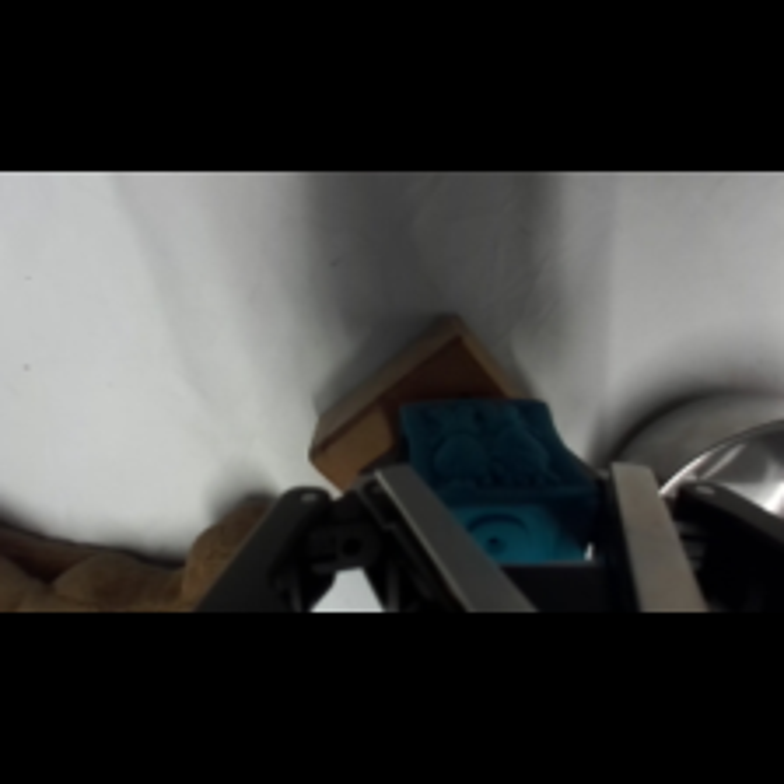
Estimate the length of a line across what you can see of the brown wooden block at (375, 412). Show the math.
Actual span ≈ 8.4 cm
Opposite edges: (313, 444), (488, 355)
Apparent span = √((488 - 313)² + (444 - 355)²) = 196 px
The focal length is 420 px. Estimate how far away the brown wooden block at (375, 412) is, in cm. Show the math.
Distance = focal length · actual span / apparent span = 420 · 8.4 / 196 = 18.0 cm
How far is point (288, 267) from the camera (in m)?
0.187
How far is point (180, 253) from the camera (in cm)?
18.4
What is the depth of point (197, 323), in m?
0.196
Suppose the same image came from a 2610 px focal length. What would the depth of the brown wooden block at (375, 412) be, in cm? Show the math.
Distance = focal length · actual span / apparent span = 2610 · 8.4 / 196 = 111.9 cm
